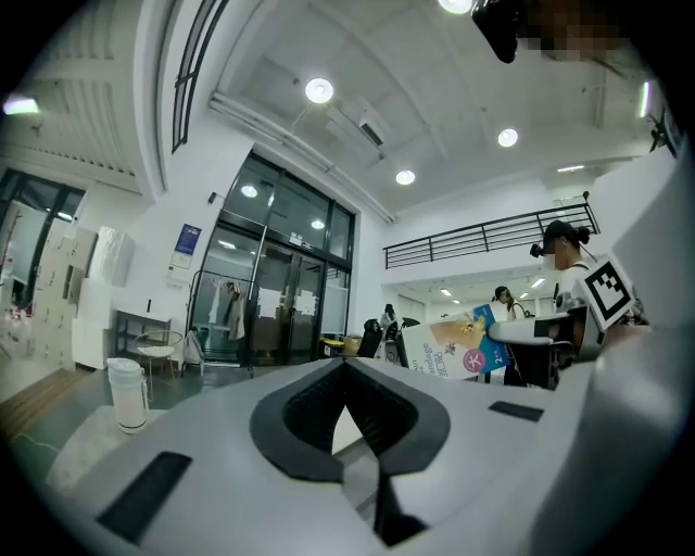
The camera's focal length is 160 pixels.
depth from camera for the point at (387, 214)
499 cm
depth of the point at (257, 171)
287 cm
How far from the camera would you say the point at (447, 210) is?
397 cm
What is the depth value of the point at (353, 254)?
451 cm
